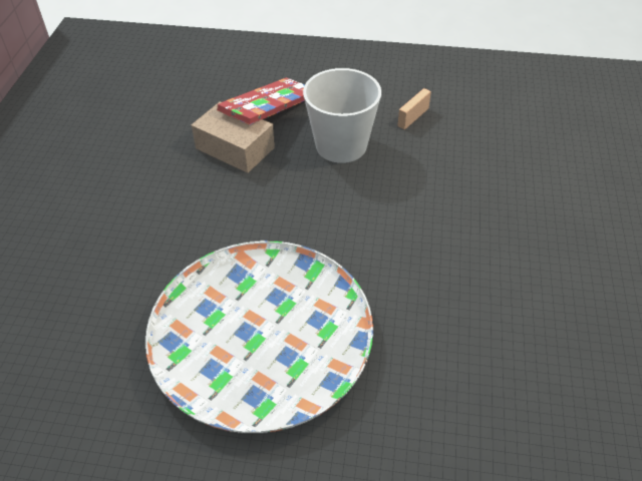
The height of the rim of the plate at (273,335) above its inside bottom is 0.018 m.
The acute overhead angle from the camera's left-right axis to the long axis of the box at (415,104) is 51°.
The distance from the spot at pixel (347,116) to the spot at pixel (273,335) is 0.261 m.
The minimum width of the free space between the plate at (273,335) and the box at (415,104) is 0.245 m.
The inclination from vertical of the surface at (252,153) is 0°.
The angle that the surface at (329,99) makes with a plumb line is 10°.
